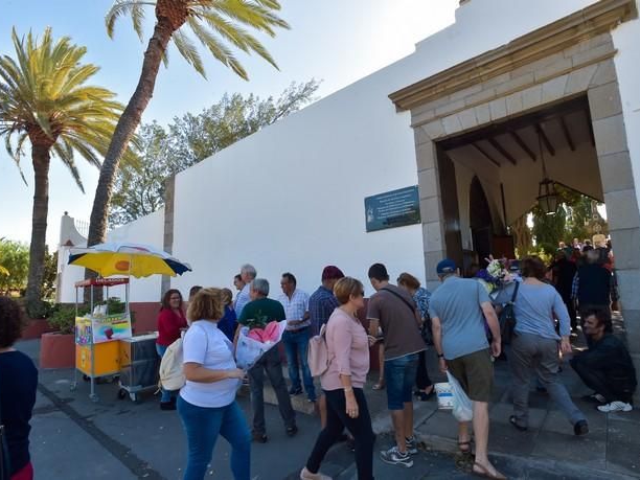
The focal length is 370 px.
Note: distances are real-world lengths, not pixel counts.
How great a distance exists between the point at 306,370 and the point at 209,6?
29.6 ft

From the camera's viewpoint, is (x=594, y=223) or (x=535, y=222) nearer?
(x=535, y=222)

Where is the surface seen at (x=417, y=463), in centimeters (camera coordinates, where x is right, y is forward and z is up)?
(89, 335, -203)

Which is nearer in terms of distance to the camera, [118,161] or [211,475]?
[211,475]

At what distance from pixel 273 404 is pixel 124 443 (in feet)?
6.10

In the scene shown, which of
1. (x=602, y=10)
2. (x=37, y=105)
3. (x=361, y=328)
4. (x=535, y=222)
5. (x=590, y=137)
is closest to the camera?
(x=361, y=328)

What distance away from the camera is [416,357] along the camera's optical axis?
11.2ft

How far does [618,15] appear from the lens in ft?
14.4

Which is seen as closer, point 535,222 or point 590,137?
point 590,137

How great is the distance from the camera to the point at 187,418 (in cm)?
255

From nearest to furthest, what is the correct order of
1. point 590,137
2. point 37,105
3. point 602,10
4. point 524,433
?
1. point 524,433
2. point 602,10
3. point 590,137
4. point 37,105

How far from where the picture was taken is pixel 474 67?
5.41 metres

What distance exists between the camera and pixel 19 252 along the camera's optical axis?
29270 mm

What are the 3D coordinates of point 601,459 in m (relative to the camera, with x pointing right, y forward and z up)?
(2.32, 3.00, -1.81)

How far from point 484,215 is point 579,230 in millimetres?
15167

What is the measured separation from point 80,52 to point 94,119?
2274 millimetres

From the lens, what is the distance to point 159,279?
11.1m

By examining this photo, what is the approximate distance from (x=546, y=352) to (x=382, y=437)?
187 cm

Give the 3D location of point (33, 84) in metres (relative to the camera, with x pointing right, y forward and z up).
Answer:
(-8.47, 11.30, 4.62)

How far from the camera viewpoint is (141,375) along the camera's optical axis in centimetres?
582

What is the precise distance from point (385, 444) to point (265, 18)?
9477 mm

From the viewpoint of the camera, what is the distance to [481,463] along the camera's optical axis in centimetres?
301

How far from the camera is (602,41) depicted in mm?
4542
